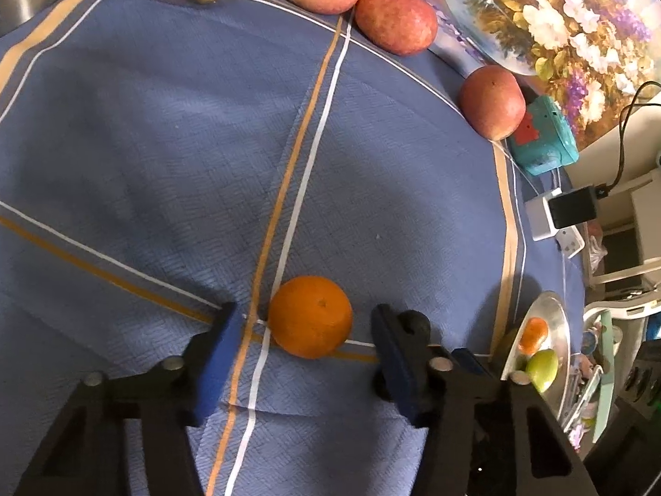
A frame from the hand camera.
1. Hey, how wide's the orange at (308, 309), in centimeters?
3.6 centimeters
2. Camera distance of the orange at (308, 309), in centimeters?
10.9 centimeters
